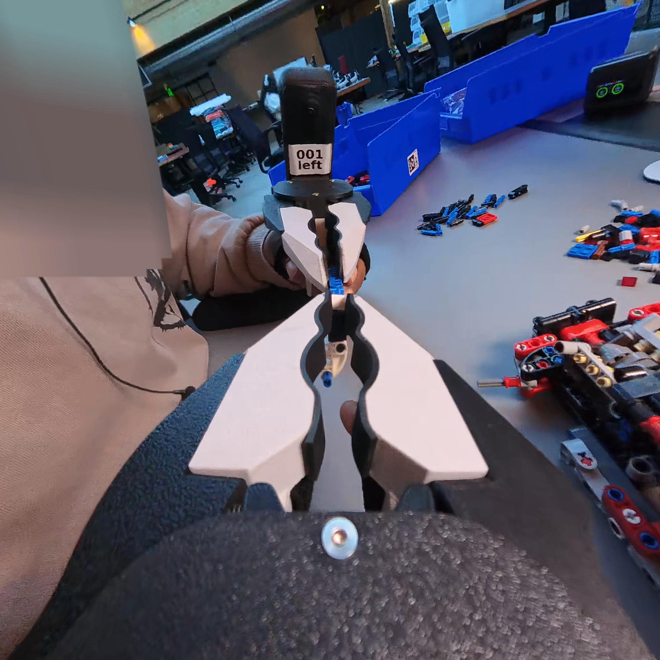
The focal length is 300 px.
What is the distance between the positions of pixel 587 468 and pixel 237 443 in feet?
0.508

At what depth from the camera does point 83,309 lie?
0.230 metres

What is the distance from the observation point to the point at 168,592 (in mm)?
45

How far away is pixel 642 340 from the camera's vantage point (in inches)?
5.80

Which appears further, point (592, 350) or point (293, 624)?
point (592, 350)

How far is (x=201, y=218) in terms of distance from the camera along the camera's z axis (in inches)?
16.18

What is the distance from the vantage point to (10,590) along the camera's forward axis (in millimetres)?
150

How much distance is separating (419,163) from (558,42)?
10.65 inches

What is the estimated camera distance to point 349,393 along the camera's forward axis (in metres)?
0.237

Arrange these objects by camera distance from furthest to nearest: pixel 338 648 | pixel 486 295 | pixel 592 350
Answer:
1. pixel 486 295
2. pixel 592 350
3. pixel 338 648

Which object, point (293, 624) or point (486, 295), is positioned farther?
point (486, 295)

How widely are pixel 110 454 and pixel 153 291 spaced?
171 millimetres

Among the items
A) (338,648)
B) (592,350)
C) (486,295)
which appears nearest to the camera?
(338,648)

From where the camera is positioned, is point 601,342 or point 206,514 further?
point 601,342

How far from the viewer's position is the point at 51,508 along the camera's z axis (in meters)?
0.172

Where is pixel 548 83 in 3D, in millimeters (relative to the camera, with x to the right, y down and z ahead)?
(380, -428, 503)

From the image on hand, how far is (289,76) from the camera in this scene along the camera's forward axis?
0.732ft

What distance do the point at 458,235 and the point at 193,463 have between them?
0.358m

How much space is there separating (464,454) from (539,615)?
0.090ft

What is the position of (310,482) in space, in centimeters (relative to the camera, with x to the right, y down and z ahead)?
(-1.2, 9.6, 19.4)

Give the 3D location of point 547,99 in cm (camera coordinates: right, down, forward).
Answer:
(39.0, -41.3, 51.9)

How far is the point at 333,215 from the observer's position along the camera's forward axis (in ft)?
0.774
